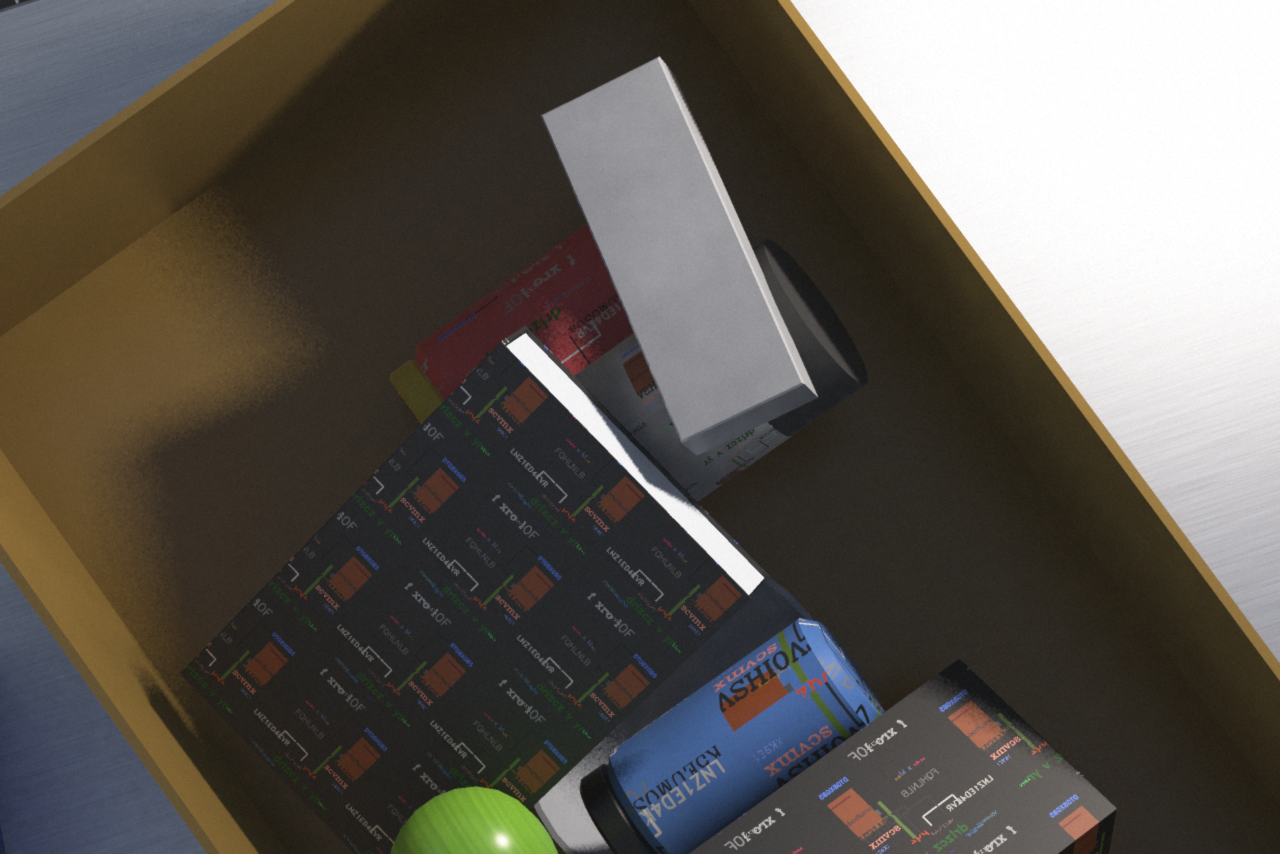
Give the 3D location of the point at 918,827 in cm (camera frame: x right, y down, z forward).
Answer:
(11.8, 16.9, 144.3)

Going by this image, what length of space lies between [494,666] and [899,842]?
0.612 ft

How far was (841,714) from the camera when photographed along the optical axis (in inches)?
58.02

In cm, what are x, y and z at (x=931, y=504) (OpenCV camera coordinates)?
(13.8, 3.7, 161.8)

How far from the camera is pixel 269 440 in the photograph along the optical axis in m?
1.620

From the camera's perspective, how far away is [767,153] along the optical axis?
1.633 metres

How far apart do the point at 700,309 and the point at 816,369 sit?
5.9cm

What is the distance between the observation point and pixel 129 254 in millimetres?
1628

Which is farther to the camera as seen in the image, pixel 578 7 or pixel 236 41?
pixel 578 7

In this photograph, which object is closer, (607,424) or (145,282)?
(607,424)

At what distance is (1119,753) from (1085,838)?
16.9cm

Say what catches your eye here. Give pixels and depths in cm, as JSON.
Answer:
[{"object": "block", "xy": [678, 257], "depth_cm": 142.6}]

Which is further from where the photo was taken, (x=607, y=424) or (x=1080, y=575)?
(x=1080, y=575)

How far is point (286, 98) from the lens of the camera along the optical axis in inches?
61.70

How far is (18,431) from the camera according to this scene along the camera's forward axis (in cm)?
162.0

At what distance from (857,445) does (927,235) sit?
0.184m

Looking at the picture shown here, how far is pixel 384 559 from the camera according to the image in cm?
145.0

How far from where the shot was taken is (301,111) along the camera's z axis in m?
1.611
